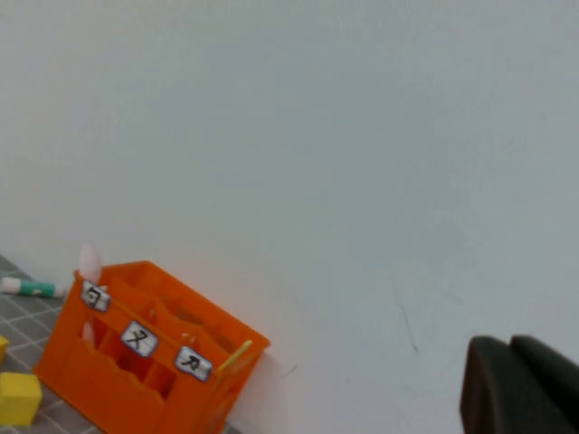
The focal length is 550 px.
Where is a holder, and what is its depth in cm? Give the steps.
Position in the image: (136, 361)
Edges: (61, 312), (233, 404)
Apparent size = √((233 − 61)² + (404 − 312)²) = 195 px
Real size ≈ 21.5 cm
Distance = focal length × real size ÷ apparent size = 550 × 21.5 ÷ 195 = 60.6 cm
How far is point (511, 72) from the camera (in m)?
0.561
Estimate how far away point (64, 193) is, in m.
0.743
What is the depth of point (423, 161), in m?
0.596
